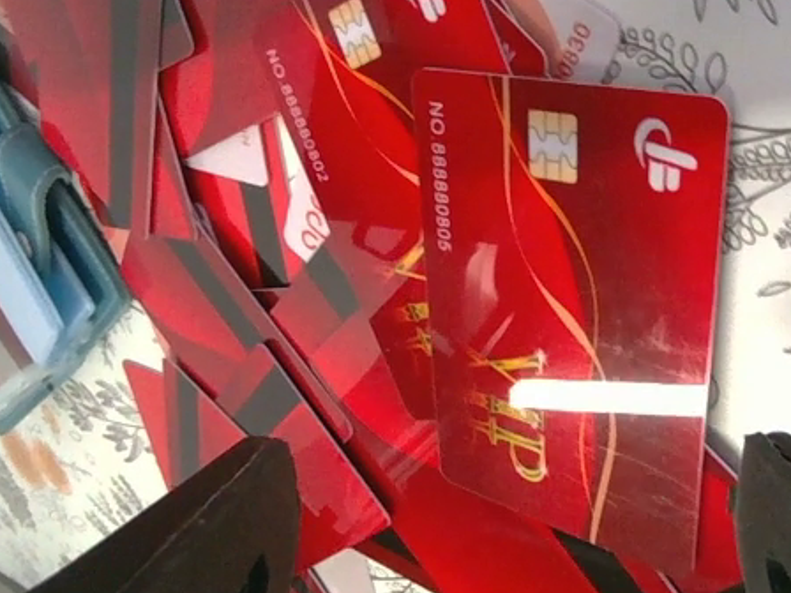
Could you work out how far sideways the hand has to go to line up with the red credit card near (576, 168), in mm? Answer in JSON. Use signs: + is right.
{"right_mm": 7}
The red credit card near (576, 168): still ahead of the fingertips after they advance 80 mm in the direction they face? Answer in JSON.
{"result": false}
